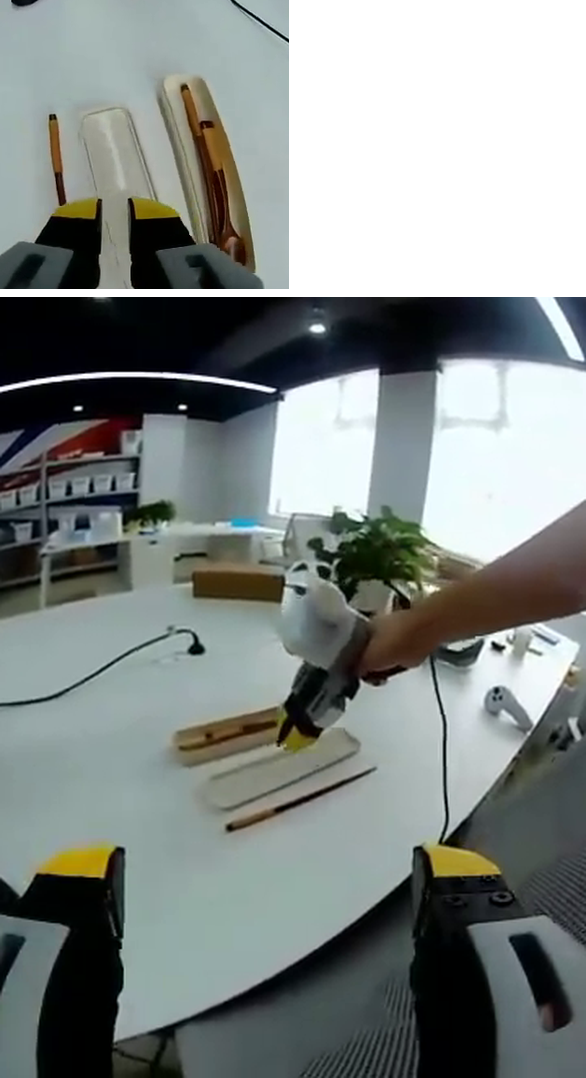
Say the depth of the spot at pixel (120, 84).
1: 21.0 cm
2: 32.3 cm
1: 21.0 cm
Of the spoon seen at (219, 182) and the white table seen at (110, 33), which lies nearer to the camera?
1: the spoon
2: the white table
1: the spoon
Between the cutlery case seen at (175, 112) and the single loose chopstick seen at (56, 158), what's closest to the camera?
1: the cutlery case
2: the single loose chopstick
2: the single loose chopstick
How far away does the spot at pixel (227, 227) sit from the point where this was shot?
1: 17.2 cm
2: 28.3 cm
1: 17.2 cm
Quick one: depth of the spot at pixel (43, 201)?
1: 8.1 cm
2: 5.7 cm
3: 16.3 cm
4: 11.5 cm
3: 16.3 cm
